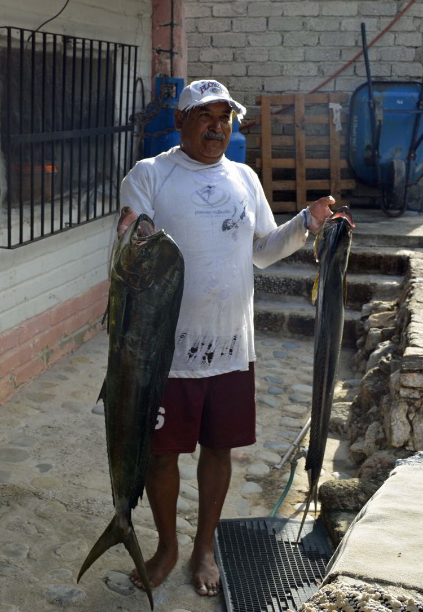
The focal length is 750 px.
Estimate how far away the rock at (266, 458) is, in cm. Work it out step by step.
Opposite edges: (256, 453), (280, 461)
Real size: about 14.8 cm
Size in pixels = sqrt((280 - 256)^2 + (461 - 453)^2) = 25 px
Distance from the camera = focal length * real size / size in pixels = 750 * 14.8 / 25 = 444.0 cm
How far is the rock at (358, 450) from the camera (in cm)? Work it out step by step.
Opposite edges: (357, 440), (357, 464)
Real size: about 13.8 cm
Size in pixels = 464 - 440 = 24 px
Distance from the camera = focal length * real size / size in pixels = 750 * 13.8 / 24 = 431.2 cm
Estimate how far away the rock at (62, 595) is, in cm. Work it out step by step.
Opposite edges: (43, 594), (85, 594)
Real size: about 16.2 cm
Size in pixels = 85 - 43 = 42 px
Distance from the camera = focal length * real size / size in pixels = 750 * 16.2 / 42 = 289.3 cm
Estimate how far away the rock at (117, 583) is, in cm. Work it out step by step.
Opposite edges: (103, 577), (135, 591)
Real size: about 14.4 cm
Size in pixels = sqrt((135 - 103)^2 + (591 - 577)^2) = 35 px
Distance from the camera = focal length * real size / size in pixels = 750 * 14.4 / 35 = 308.6 cm
